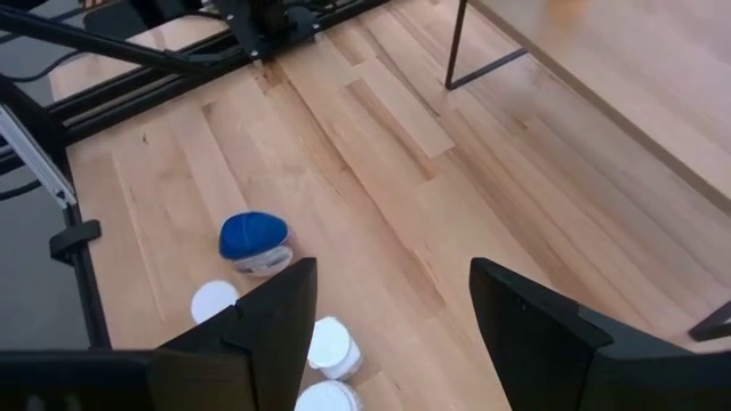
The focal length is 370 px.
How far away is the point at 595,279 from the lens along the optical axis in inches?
15.75

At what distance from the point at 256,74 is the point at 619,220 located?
0.539 metres

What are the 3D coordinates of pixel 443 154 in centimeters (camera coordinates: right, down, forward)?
(10.5, -7.1, 48.7)

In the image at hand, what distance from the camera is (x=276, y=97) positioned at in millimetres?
556

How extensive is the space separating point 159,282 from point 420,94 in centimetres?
42.3

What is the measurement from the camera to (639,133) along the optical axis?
311 millimetres

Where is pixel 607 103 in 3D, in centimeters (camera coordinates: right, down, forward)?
(21.5, -9.3, 32.4)

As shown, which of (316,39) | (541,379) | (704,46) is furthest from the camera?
(316,39)

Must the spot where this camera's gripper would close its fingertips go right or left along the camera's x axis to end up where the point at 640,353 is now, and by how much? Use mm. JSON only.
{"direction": "right", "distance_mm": 32}

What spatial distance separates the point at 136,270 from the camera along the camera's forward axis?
0.443 m

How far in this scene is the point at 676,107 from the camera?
315 millimetres

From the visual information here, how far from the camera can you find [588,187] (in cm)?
45.1

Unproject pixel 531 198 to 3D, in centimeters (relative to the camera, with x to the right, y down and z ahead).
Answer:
(20.5, -1.3, 45.0)

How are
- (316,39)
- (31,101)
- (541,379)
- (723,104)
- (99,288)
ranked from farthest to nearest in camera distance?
1. (316,39)
2. (31,101)
3. (99,288)
4. (723,104)
5. (541,379)

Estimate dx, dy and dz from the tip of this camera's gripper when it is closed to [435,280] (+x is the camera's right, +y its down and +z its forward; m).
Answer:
(0.070, 0.061, 0.303)

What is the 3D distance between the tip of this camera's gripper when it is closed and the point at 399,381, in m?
0.301

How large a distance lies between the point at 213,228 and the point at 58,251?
7.44 inches

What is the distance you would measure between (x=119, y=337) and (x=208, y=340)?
0.441m

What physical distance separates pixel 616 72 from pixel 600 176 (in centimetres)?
15.7

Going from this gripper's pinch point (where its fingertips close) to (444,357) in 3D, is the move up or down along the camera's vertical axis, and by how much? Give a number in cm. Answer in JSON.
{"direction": "down", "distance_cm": 13.2}

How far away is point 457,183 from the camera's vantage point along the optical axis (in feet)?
1.531

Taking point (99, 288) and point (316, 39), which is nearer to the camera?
point (99, 288)

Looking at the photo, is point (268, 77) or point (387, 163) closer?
point (387, 163)

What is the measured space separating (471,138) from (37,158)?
56.4 cm

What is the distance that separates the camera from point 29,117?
485mm

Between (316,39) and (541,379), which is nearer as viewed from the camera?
(541,379)

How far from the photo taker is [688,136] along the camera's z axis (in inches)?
11.83
